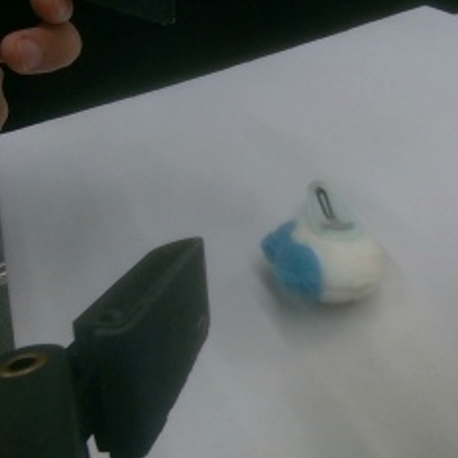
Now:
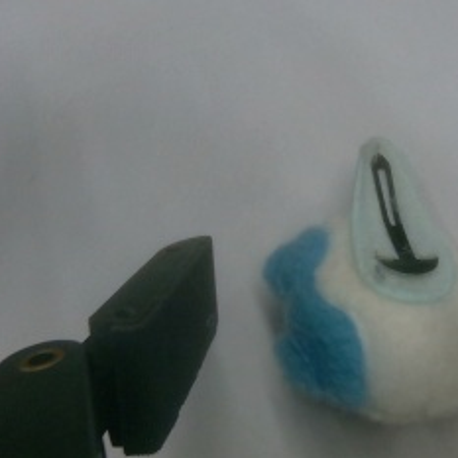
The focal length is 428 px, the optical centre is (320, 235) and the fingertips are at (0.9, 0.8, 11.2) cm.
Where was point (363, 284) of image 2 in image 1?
[315, 234]
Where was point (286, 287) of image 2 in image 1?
[275, 245]
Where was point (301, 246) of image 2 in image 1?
[281, 227]
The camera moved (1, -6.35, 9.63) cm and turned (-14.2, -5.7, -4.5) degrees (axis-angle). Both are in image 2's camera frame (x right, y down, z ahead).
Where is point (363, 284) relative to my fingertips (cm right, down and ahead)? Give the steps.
Match in image 1: (315, 234)
Lens distortion: small
Corrected for the turn = (315, 234) rotated by (14.2, 5.7, 4.5) degrees = (363, 127)
Disparity in y = 127 - 284 = -157 px
Pixels from centre = 127 - 235 = -108 px
Depth = (focal length * move down - pixels from centre * move ahead) / disparity = (428 * (-6.35) - (-108) * 9.63) / (-157) = (-2717.8 - (-1040.04)) / (-157) = -1677.76 / (-157) = 10.7 cm
Right of the camera = (x - centre x) * depth / focal length = (363 - 320) * 10.7 / 428 = 1.1 cm
Down from the camera = (y - centre y) * depth / focal length = (284 - 235) * 10.7 / 428 = 1.2 cm
Offset = (right, down, depth) - fingertips = (1.1, 1.2, 10.7) - (0.9, 0.8, 11.2) = (0.2, 0.4, -0.5) cm
Would the fingertips close on that exact spot? yes
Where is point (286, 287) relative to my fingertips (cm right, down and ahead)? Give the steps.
Match in image 1: (275, 245)
Lens distortion: small
Corrected for the turn = (275, 245) rotated by (14.2, 5.7, 4.5) degrees = (321, 136)
Disparity in y = 136 - 287 = -151 px
Pixels from centre = 136 - 235 = -99 px
Depth = (focal length * move down - pixels from centre * move ahead) / disparity = (428 * (-6.35) - (-99) * 9.63) / (-151) = (-2717.8 - (-953.37)) / (-151) = -1764.43 / (-151) = 11.7 cm
Right of the camera = (x - centre x) * depth / focal length = (286 - 320) * 11.7 / 428 = -0.9 cm
Down from the camera = (y - centre y) * depth / focal length = (287 - 235) * 11.7 / 428 = 1.4 cm
Offset = (right, down, depth) - fingertips = (-0.9, 1.4, 11.7) - (0.9, 0.8, 11.2) = (-1.8, 0.6, 0.5) cm
Would the fingertips close on that exact spot? yes
